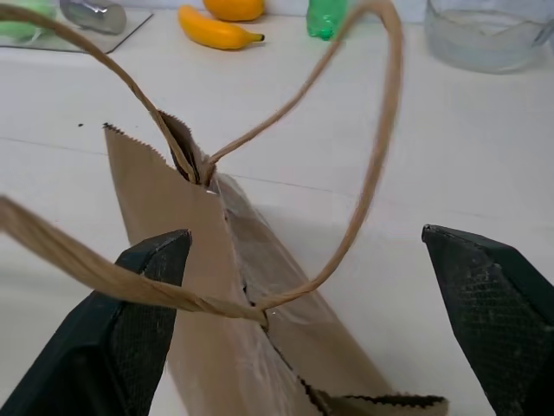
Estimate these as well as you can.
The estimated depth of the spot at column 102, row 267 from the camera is 66mm.
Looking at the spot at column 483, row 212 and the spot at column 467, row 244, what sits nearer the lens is the spot at column 467, row 244.
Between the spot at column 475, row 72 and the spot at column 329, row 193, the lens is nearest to the spot at column 329, row 193.
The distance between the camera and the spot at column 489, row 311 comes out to 72mm.
